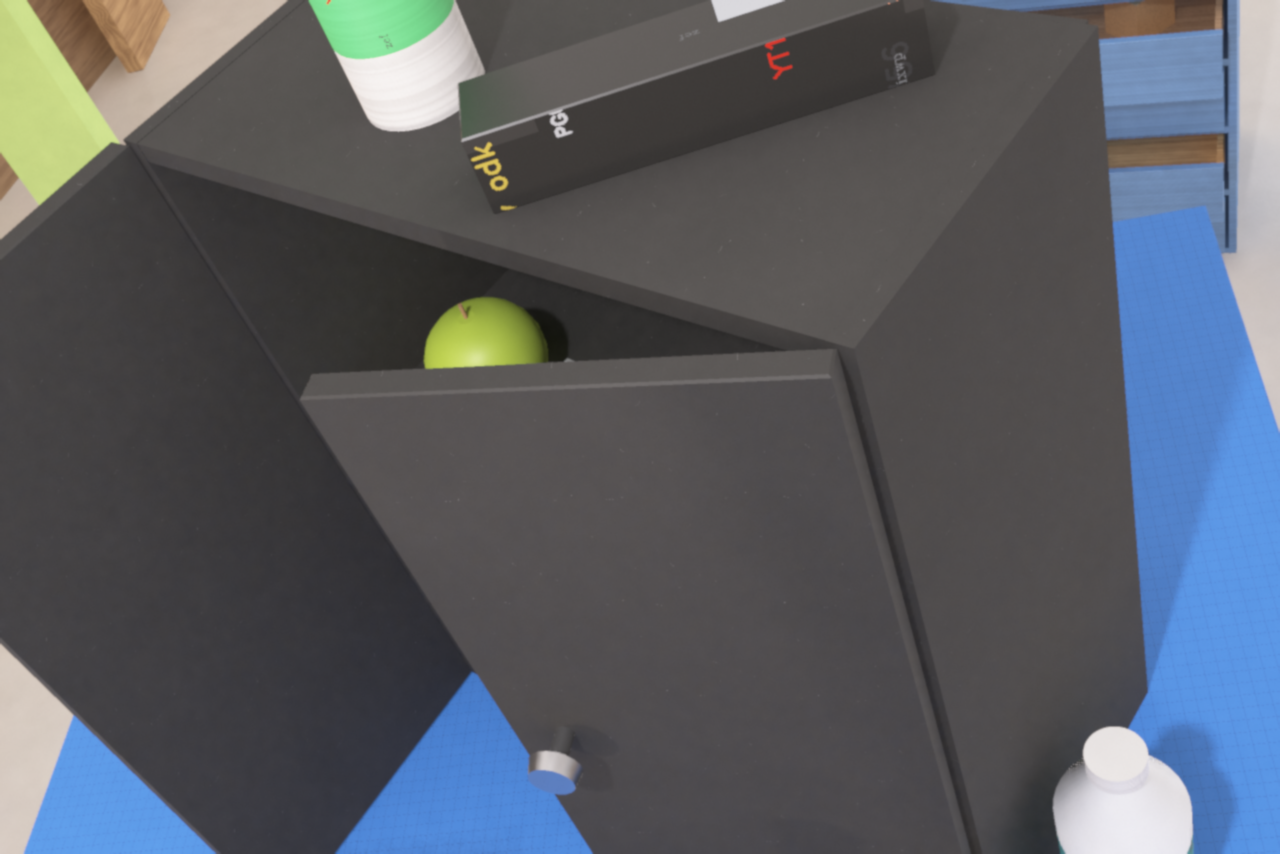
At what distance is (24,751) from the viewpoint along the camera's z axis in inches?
90.04

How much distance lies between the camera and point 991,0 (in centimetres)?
204.5

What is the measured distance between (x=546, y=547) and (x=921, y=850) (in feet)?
0.917

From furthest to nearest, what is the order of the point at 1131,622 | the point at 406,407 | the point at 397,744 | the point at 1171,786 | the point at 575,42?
the point at 397,744
the point at 1131,622
the point at 1171,786
the point at 575,42
the point at 406,407

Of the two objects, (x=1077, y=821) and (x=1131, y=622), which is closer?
(x=1077, y=821)

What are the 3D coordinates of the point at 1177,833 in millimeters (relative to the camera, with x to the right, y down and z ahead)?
(267, 202, 737)

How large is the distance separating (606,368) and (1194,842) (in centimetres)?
53.4

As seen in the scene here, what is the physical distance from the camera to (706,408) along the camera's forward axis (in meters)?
0.530

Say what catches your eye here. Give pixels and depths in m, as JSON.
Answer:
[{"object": "box", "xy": [680, 88], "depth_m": 0.591}]

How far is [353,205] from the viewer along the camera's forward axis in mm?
658

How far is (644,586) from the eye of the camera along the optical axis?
625 mm

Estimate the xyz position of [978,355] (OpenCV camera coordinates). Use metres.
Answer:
(0.135, -0.028, 0.591)

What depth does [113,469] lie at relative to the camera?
797 millimetres

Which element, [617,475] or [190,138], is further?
[190,138]

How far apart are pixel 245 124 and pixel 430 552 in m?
0.248

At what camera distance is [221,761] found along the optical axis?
914mm

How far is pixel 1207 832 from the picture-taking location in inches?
34.01

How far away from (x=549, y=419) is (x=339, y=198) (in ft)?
0.591
